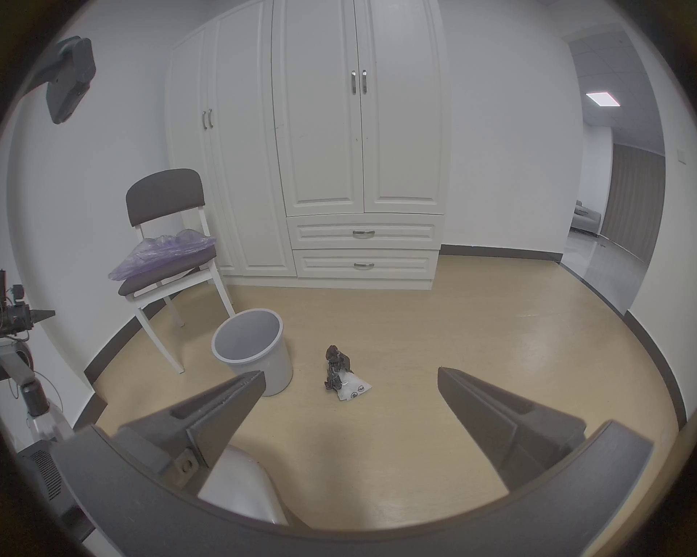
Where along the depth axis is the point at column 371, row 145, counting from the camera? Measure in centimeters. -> Estimated at 71.2 cm.
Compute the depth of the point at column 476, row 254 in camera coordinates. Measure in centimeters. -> I'd estimate 145.0 cm.
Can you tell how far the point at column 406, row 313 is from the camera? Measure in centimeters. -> Approximately 90.5 cm.
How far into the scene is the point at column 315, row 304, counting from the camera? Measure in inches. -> 39.6 in or so.
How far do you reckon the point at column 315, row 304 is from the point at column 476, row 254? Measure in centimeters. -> Roughly 142.2 cm in a straight line.
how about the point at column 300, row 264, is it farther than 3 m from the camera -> No.
